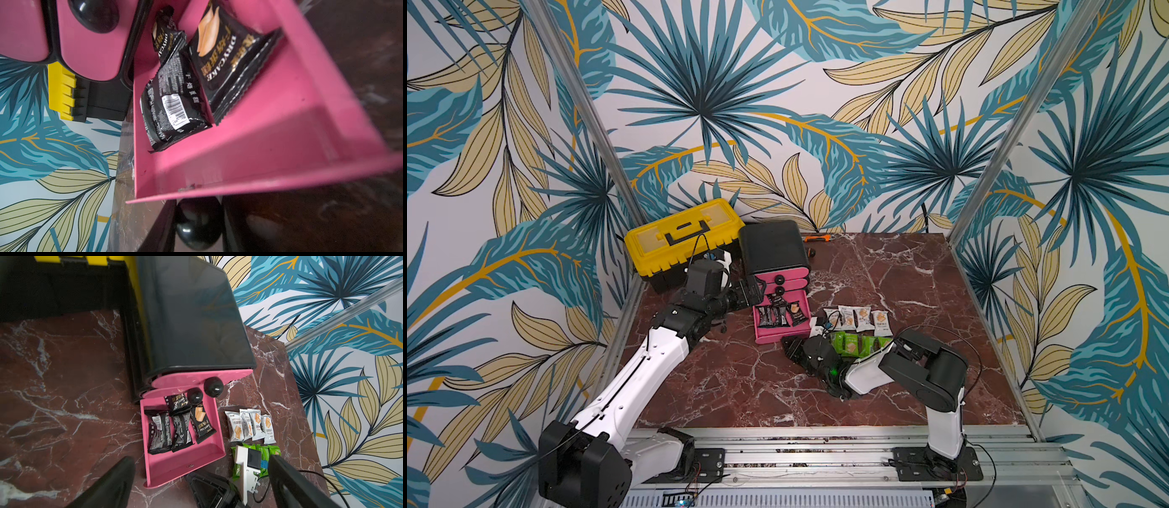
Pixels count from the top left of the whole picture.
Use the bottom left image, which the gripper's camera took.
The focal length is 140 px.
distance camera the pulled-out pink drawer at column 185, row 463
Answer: Looks like 0.297 metres.
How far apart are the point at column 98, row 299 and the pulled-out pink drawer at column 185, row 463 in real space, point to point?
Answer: Just about 0.356 metres.
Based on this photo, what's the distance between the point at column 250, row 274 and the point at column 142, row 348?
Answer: approx 0.439 metres
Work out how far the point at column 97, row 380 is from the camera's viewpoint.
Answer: The depth is 0.270 metres.
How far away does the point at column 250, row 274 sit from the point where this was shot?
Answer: It's 0.435 metres away.
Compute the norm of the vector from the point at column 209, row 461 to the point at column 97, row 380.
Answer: It's about 0.273 metres.
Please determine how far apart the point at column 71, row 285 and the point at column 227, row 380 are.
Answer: About 0.289 metres apart.
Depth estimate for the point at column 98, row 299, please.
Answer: I'd say 0.277 metres.
